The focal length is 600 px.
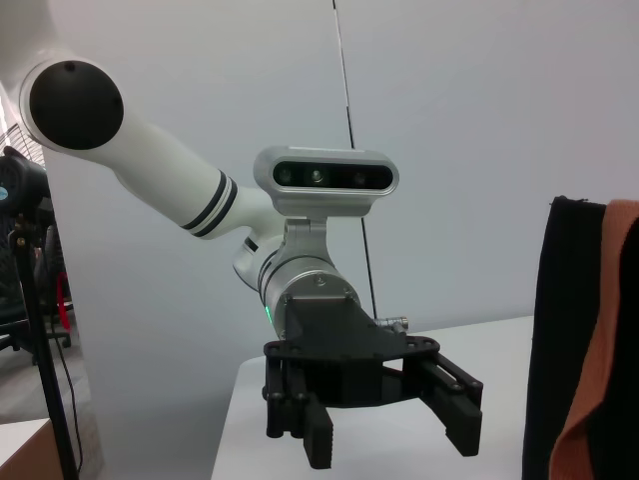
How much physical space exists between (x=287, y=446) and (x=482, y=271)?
404 mm

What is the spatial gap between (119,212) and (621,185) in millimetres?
671

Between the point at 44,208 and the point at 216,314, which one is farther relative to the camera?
the point at 44,208

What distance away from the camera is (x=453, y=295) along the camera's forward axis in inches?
32.85

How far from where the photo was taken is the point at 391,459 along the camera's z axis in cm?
50.6

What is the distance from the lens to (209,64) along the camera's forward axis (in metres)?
0.769

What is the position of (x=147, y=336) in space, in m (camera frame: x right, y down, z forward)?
(-0.243, 0.129, 0.824)

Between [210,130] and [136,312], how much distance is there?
0.264m

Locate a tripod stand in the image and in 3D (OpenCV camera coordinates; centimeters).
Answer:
[35, 330], at (-76.7, 23.5, 161.0)

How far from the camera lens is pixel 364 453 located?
52.0cm

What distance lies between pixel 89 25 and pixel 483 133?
518 mm

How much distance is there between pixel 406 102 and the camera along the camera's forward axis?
0.792 meters

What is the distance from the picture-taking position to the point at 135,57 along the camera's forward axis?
2.502 ft

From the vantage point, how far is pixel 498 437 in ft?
1.687

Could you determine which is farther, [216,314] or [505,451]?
[216,314]

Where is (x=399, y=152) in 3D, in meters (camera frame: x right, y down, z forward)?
(0.097, -0.118, 0.801)

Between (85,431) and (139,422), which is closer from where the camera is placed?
(139,422)

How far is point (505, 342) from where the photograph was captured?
72.7 cm
